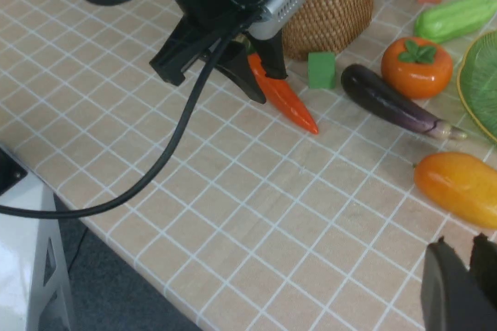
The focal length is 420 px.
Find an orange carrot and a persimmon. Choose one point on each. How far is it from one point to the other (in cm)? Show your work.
Orange carrot: pixel (281, 95), depth: about 53.7 cm
Persimmon: pixel (416, 63), depth: about 51.1 cm
Gap in the image plane: about 16.9 cm
Depth gap = 53.7 - 51.1 = 2.6 cm
Total distance = sqrt(gap in the image plane^2 + depth gap^2) = sqrt(16.9^2 + 2.6^2) = 17.1 cm
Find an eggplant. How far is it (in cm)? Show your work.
Position in the image: (373, 94)
Edge pixels: (342, 73), (443, 139)
Span in pixels = sqrt((443 - 342)^2 + (139 - 73)^2) = 121 px
Actual span: about 15.1 cm
Depth = focal length * actual span / span in pixels = 420 * 15.1 / 121 = 52.4 cm
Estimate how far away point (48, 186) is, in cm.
51.9
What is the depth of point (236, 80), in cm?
36.1
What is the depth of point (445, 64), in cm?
51.3
